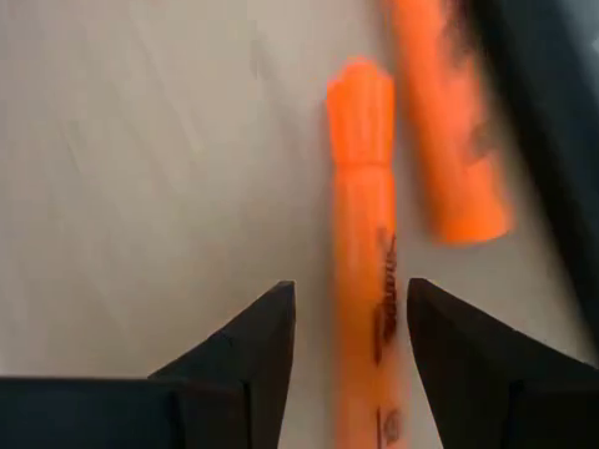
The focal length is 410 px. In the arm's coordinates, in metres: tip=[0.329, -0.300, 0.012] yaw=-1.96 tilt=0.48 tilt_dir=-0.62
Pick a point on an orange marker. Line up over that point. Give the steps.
Orange marker: at (361, 92)
Going straight down, the gripper lands at: (348, 295)
Error right in the image ≈ 0.002 m
Error up in the image ≈ 0.053 m
Image right, in the arm's axes = (cos(yaw), sin(yaw)) = (cos(-1.96), sin(-1.96)) = (-0.379, -0.925)
Image up, in the arm's axes = (-sin(yaw), cos(yaw)) = (0.925, -0.379)
Move = error right × image right + error up × image up = 0.002 × (-0.379, -0.925) + 0.053 × (0.925, -0.379) = (0.048, -0.022) m
New position = tip + move = (0.329, -0.300) + (0.048, -0.022) = (0.377, -0.322) m
Distance to move = √(0.048² + (-0.022)²) = 0.053 m
Lined up already (within 0.02 m)? 0.053 ≥ 0.02, so no
